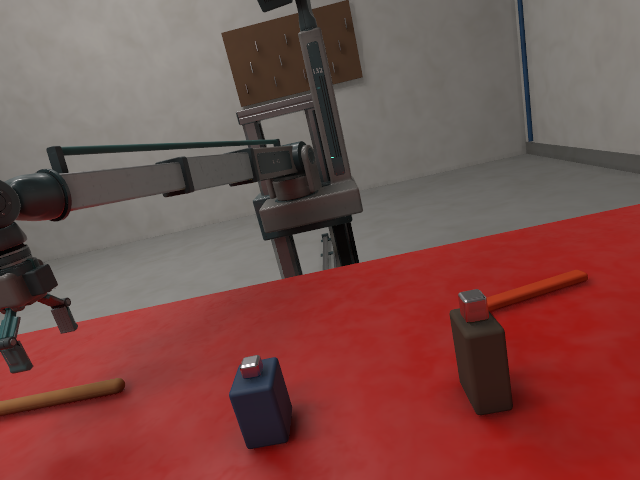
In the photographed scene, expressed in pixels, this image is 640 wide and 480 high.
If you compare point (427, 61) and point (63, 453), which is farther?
point (427, 61)

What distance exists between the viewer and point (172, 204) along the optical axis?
637.8 cm

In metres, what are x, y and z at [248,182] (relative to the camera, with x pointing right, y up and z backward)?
(-0.202, 0.162, -1.143)

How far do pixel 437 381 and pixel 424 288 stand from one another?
0.26 meters

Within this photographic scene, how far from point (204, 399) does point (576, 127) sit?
5.45 m

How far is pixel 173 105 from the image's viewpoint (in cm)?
594.7

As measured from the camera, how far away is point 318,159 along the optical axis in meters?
1.55

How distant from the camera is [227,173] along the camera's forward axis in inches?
40.18

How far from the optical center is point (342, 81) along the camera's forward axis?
5.76 m

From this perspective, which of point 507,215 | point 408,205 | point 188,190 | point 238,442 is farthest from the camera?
point 408,205

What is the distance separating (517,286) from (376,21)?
5833mm

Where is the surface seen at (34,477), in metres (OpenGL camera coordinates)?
(-0.350, -0.291, -0.496)

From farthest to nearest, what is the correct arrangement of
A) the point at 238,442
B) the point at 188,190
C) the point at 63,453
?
the point at 188,190, the point at 63,453, the point at 238,442

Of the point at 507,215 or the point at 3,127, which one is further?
the point at 3,127

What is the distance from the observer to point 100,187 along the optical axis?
27.16 inches

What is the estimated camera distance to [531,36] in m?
5.27

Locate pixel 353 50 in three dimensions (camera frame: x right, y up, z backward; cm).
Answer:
(46.7, 264.1, -563.7)

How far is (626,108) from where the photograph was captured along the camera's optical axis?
388.9 cm

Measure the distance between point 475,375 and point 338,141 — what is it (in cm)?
116.9

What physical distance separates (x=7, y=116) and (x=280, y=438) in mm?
7519

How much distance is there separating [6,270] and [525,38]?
643.9 centimetres

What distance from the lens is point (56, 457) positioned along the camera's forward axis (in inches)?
20.59

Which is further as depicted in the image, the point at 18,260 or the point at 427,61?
the point at 427,61
